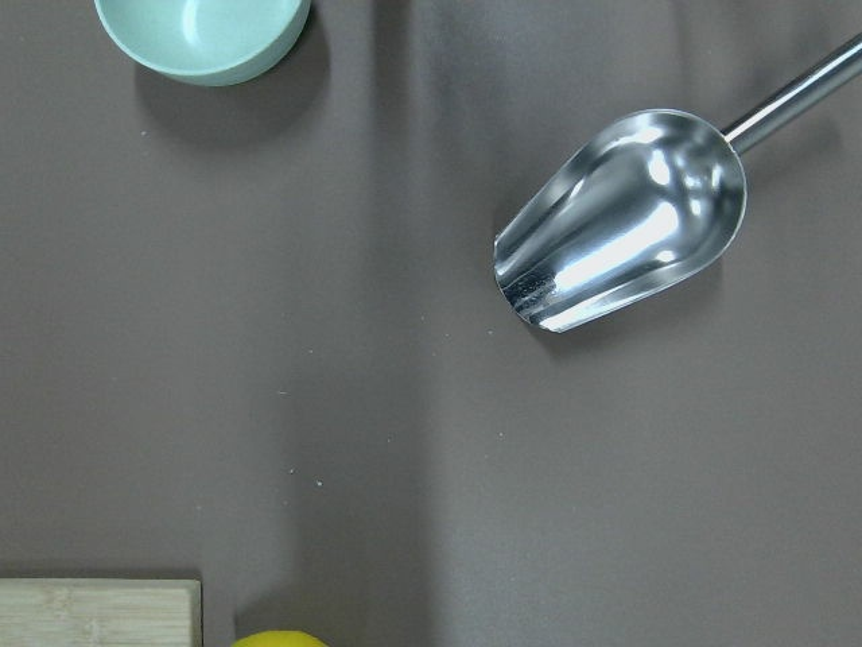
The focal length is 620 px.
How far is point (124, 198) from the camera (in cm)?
41.6
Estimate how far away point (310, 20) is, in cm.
41.6
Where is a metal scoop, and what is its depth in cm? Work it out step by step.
Position in the image: (644, 208)
Edge pixels: (653, 111), (725, 247)
Size in the image = sqrt((725 - 653)**2 + (247 - 111)**2) = 154 px
Physical size ~ 8.6 cm
Distance = focal length * physical size / size in the image = 620 * 8.6 / 154 = 34.6 cm
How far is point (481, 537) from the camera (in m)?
0.377
